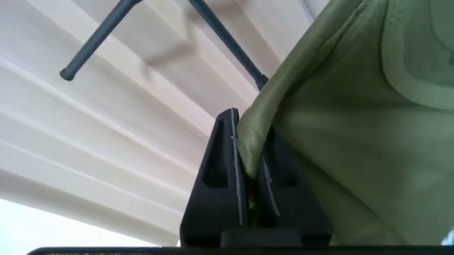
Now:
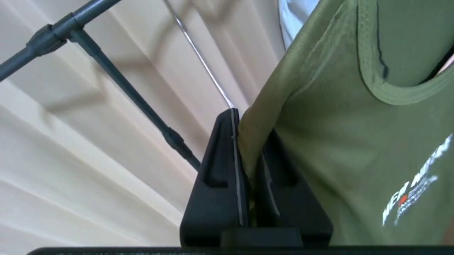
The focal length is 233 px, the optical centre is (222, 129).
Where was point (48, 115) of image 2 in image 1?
[148, 69]
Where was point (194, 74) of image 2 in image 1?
[288, 12]
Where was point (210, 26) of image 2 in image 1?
out of view
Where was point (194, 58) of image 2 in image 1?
out of view
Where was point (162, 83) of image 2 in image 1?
[251, 28]
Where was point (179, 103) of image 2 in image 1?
[269, 50]
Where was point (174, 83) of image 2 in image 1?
[264, 27]
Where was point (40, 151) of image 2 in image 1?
[142, 102]
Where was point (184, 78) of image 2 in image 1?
[276, 20]
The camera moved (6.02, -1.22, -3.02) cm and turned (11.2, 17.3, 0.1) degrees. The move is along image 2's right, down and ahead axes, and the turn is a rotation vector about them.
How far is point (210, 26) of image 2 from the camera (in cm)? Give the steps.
Same point in image 1: out of view, so can't triangulate
Estimated depth ~ 60.9 cm
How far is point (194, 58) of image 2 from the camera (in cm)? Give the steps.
Same point in image 1: out of view, so can't triangulate
Estimated depth ~ 64.3 cm
